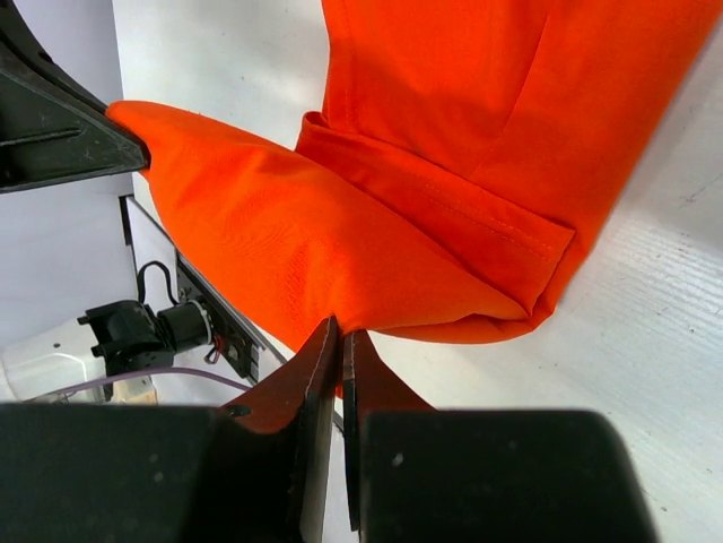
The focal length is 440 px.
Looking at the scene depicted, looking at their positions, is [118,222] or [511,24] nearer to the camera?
[511,24]

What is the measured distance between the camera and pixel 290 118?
0.36 m

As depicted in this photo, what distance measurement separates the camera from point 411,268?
0.17m

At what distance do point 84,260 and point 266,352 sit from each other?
18.82 inches

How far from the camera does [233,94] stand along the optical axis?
420 millimetres

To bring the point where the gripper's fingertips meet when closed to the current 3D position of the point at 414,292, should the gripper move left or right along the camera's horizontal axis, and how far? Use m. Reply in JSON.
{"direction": "right", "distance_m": 0.026}

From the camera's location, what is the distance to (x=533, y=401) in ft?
0.86

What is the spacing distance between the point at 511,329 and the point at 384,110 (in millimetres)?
152

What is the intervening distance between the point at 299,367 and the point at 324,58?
280 millimetres

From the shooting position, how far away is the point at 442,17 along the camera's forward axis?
230 mm

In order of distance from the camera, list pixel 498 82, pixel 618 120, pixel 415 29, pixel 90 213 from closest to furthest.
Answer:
1. pixel 618 120
2. pixel 498 82
3. pixel 415 29
4. pixel 90 213

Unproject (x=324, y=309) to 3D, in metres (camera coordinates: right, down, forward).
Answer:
(-0.013, 0.011, 0.155)

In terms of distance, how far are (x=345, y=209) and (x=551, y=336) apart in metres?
0.14

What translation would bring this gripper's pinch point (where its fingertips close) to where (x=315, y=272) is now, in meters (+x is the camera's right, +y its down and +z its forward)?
(-0.011, -0.019, 0.016)

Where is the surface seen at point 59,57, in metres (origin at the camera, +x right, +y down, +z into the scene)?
(-0.422, -0.308, 0.610)

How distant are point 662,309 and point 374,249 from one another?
0.14 metres

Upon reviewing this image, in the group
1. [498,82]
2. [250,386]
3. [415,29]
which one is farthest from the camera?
[250,386]

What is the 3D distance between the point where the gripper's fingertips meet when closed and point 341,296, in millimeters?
10

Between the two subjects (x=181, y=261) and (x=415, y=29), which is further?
(x=181, y=261)

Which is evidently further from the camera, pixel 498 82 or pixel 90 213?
pixel 90 213

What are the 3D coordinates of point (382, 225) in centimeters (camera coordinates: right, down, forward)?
(0.9, -2.2, 18.9)

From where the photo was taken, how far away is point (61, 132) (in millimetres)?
227

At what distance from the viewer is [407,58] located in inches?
9.85

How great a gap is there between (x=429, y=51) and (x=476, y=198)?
0.08m

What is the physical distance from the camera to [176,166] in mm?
218

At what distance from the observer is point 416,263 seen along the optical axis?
17.8 centimetres

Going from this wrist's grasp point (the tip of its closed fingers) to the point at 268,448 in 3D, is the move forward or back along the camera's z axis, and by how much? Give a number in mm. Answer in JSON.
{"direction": "back", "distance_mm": 105}
